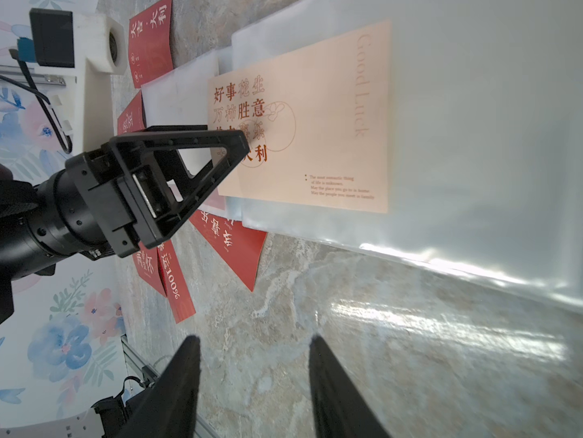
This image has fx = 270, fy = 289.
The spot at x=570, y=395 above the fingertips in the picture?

No.

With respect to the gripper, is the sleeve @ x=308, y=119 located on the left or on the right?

Right.

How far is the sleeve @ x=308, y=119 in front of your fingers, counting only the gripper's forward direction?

117 millimeters.

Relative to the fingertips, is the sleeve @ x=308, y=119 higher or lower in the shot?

Higher.

